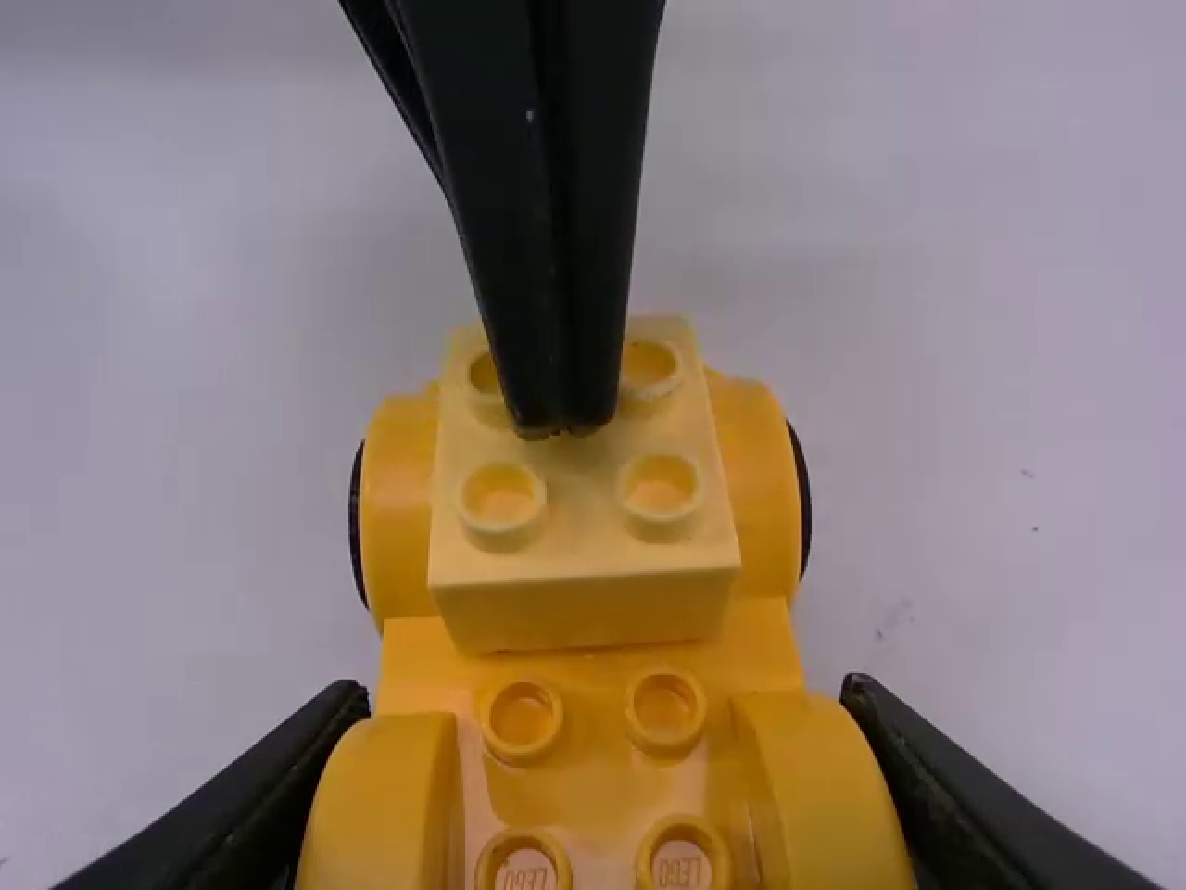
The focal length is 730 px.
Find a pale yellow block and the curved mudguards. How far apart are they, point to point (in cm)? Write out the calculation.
Pale yellow block: pixel (584, 536), depth ~ 7.4 cm
Curved mudguards: pixel (380, 816), depth ~ 6.6 cm
Difference across the image ~ 3.1 cm
Depth difference = 7.4 - 6.6 = 0.8 cm
Total distance = sqrt(difference across the image**2 + depth difference**2) = sqrt(3.1**2 + 0.8**2) = 3.2 cm
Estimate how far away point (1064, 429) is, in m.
0.14
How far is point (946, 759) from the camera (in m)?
0.07
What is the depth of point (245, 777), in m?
0.07
